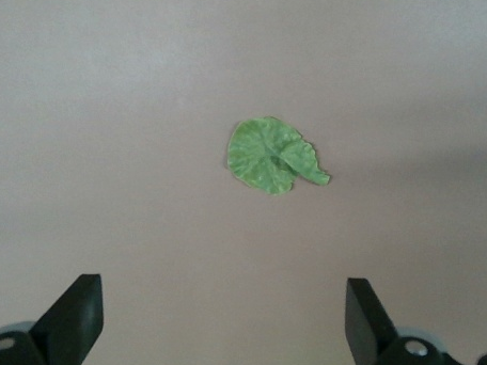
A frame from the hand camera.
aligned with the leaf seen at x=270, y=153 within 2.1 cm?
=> No.
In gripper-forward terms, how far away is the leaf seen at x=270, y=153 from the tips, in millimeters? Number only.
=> 414
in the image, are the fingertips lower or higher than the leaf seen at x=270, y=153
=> Lower.
